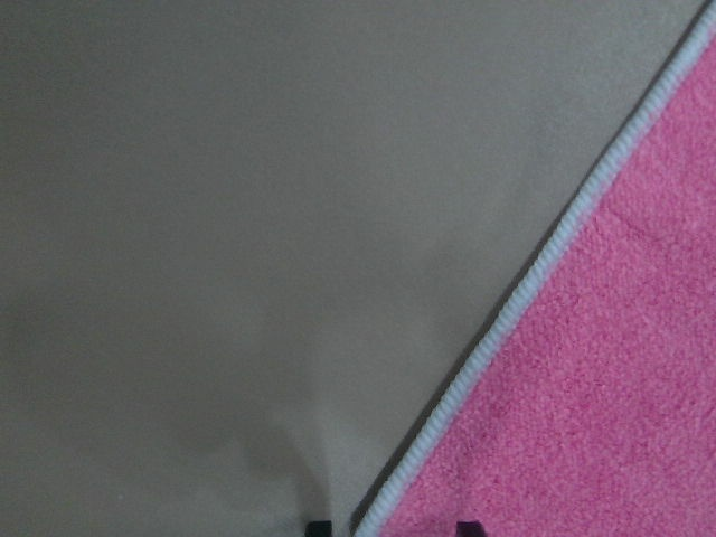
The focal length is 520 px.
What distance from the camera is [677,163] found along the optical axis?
0.154 m

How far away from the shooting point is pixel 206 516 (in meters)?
0.154

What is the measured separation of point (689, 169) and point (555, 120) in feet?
0.142

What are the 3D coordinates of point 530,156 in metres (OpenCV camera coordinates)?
(0.051, -0.034, 0.153)

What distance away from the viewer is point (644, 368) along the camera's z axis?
15.8 centimetres

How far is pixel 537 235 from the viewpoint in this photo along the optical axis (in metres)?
0.156

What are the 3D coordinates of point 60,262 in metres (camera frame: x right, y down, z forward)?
(-0.081, -0.002, 0.141)

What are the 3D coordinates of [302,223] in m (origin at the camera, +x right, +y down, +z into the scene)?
(-0.016, -0.014, 0.147)

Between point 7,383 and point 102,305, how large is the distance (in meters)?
0.034

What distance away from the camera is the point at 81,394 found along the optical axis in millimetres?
146

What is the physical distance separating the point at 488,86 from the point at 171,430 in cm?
13.4

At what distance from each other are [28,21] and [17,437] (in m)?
0.112

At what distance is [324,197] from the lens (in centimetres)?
14.7

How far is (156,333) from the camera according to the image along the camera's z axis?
0.146 meters

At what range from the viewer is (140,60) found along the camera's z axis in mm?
137

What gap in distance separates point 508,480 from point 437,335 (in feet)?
0.163

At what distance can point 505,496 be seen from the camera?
15.9 centimetres

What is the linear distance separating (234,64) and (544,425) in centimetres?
13.8
